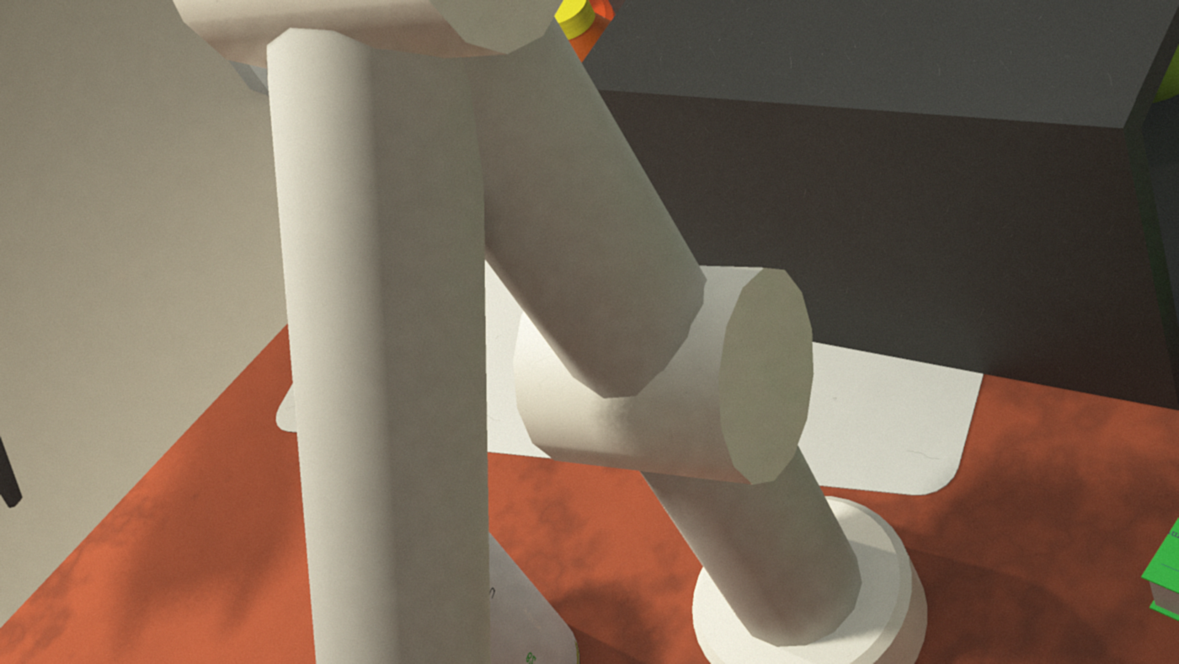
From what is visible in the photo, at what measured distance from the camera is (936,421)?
67.7cm

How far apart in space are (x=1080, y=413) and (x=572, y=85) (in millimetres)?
355

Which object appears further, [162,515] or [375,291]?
[162,515]

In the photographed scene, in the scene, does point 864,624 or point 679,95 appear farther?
point 679,95

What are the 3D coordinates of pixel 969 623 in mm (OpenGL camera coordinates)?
(160, -123, -606)

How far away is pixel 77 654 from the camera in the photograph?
814 mm

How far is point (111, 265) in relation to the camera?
2.537 meters

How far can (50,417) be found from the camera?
2319mm

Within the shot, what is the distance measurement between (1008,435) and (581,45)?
34.4 centimetres

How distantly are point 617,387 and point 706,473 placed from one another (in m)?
0.043

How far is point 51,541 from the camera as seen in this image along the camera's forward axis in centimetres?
211.6

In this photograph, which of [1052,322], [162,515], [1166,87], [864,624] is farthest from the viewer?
[162,515]

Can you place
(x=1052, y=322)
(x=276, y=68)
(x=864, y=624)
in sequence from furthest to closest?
(x=1052, y=322), (x=864, y=624), (x=276, y=68)

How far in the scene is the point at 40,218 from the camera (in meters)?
2.749

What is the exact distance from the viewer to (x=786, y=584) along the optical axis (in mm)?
559

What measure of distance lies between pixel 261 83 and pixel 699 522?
7.503 ft

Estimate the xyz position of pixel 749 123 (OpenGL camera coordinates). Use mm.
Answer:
(69, 90, -619)

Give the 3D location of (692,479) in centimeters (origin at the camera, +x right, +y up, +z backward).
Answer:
(3.6, -5.2, -50.7)

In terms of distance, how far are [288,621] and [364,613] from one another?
357mm

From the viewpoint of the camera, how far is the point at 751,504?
0.522 m

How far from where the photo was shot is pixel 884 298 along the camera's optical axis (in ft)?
2.212

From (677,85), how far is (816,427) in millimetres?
185

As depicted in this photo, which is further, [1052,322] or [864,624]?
[1052,322]
